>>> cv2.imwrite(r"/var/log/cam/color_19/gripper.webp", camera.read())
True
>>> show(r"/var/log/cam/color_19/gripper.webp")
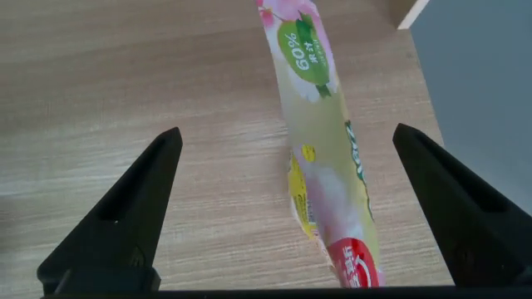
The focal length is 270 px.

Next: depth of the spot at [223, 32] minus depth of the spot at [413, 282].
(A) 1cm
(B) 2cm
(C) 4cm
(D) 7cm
(D) 7cm

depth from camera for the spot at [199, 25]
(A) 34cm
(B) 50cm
(A) 34cm

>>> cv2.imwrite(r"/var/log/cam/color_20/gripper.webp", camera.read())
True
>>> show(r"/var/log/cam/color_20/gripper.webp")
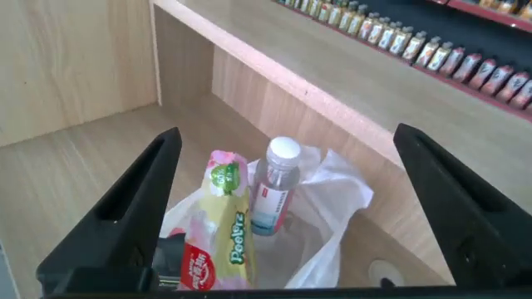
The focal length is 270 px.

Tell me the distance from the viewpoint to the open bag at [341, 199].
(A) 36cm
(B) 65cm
(A) 36cm

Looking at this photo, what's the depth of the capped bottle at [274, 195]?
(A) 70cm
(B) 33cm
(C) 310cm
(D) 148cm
(B) 33cm

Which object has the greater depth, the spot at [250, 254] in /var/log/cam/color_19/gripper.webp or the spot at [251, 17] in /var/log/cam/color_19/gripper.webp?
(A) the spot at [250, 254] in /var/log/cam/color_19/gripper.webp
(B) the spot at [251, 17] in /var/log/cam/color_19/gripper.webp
(B) the spot at [251, 17] in /var/log/cam/color_19/gripper.webp

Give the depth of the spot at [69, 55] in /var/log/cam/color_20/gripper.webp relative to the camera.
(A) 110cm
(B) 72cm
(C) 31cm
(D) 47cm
(D) 47cm

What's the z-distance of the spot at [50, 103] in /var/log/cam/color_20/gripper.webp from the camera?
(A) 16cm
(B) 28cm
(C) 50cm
(C) 50cm

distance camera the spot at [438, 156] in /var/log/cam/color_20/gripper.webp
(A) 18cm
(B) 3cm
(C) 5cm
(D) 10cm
(D) 10cm

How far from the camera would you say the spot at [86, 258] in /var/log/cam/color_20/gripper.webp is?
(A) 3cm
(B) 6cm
(B) 6cm

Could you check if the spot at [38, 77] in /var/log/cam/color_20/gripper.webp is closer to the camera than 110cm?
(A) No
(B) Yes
(B) Yes

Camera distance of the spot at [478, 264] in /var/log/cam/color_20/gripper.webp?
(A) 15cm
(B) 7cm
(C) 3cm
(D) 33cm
(B) 7cm

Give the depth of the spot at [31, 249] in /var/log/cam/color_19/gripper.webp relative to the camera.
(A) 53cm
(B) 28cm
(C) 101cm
(B) 28cm

